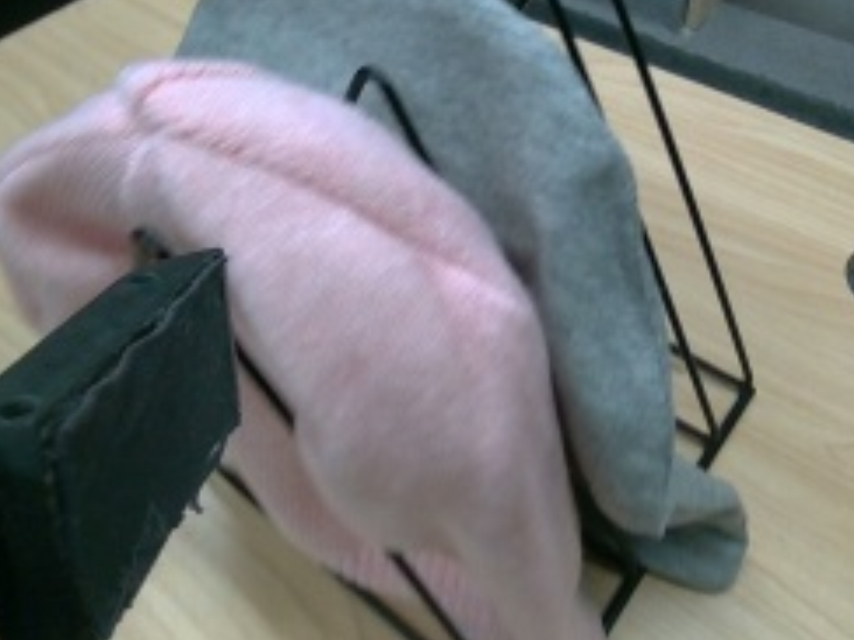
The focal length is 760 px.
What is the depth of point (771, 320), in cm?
34.2
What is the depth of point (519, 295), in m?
0.166
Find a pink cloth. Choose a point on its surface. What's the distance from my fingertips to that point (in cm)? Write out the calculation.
Where the fingertips would meet: pixel (552, 278), depth ~ 11.2 cm
Pink cloth: pixel (208, 155), depth ~ 14.2 cm
Ahead = object depth - fingertip depth = 14.2 - 11.2 = 3.0 cm
Right of the fingertips ~ -6.2 cm
Down from the fingertips ~ -2.1 cm
Total distance = sqrt(ahead**2 + right**2 + down**2) = sqrt(3.0**2 + (-6.2)**2 + (-2.1)**2) = 7.2 cm
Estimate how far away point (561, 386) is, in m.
0.178
